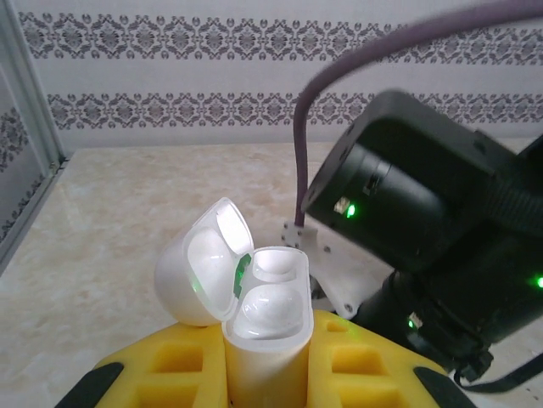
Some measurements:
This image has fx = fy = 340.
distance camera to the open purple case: Open purple case not found.
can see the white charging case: Yes.
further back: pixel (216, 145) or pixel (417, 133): Pixel (216, 145).
